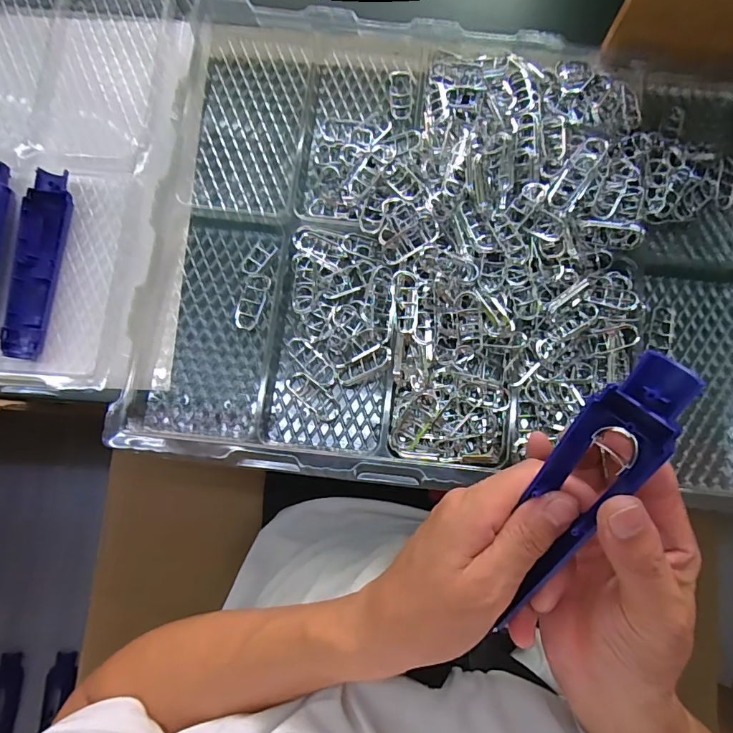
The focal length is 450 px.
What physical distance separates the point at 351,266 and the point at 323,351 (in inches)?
3.20

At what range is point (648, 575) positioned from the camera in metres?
0.182

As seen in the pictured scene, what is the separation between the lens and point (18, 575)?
0.680 metres

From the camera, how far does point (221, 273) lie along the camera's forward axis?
421 millimetres

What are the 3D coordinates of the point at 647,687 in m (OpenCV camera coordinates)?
(0.136, 0.155, 0.199)

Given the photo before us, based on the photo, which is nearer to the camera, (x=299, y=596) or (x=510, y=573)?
(x=510, y=573)

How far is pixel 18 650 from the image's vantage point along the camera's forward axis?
66.8cm

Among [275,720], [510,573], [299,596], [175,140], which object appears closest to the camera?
[510,573]

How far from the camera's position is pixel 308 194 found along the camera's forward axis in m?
0.433

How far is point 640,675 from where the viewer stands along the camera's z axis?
196mm

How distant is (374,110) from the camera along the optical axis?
1.491 feet

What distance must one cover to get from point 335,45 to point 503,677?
0.572m

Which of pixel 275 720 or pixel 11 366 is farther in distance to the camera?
pixel 11 366

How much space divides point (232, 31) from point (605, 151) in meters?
0.388

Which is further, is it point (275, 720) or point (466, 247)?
point (466, 247)

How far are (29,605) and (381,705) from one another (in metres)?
0.660

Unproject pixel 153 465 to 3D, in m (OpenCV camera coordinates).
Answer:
(-0.239, 0.113, 0.520)

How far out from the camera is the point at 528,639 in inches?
9.03

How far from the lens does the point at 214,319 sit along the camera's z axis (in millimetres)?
410

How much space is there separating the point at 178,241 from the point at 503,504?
1.196ft

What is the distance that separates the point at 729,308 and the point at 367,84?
1.347 feet

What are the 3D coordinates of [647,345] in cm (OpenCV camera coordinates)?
(25.5, -1.9, 38.7)

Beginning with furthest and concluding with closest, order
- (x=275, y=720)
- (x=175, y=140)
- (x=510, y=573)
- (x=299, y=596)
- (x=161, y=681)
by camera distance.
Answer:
(x=175, y=140) → (x=299, y=596) → (x=161, y=681) → (x=275, y=720) → (x=510, y=573)
